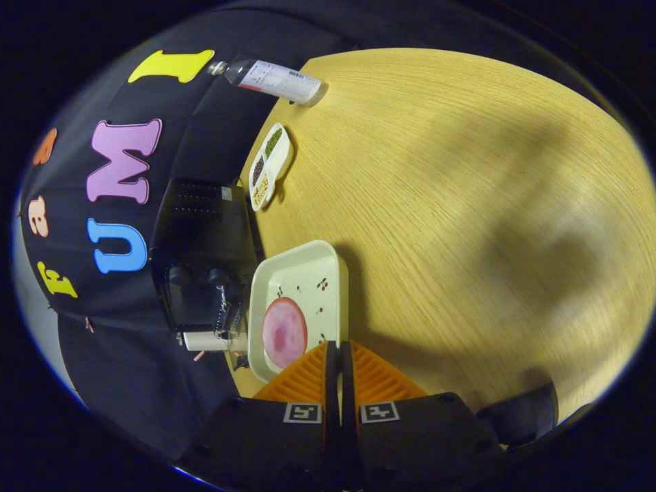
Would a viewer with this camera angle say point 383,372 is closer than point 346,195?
Yes

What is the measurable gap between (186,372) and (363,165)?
120.8 centimetres

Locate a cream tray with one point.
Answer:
[306, 270]

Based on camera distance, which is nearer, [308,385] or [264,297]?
[308,385]

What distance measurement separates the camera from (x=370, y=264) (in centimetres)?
18.8

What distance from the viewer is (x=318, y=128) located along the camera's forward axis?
0.889 ft

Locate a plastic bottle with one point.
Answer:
(276, 80)

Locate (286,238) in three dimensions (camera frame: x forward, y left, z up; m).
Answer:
(0.315, 0.059, 0.013)

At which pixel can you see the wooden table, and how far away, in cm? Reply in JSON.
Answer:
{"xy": [475, 205], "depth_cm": 11.8}

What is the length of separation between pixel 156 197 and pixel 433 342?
900 mm

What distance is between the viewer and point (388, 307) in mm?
168

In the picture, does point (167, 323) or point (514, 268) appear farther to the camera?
point (167, 323)

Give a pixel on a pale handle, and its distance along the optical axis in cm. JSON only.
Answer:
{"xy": [205, 340], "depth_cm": 54.4}

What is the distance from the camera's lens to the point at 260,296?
0.263 metres

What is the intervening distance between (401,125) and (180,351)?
49.72 inches

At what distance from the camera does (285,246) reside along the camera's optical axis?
316mm

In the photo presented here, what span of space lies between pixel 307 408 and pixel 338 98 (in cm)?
34.8

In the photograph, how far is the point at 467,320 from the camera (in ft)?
0.376

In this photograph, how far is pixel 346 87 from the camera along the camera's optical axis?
0.230 metres

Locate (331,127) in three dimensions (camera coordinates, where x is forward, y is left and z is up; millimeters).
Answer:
(248, -2, 173)

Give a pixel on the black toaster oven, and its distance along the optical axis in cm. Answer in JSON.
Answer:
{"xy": [200, 240], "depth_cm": 31.0}

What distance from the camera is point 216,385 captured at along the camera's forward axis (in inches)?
30.34
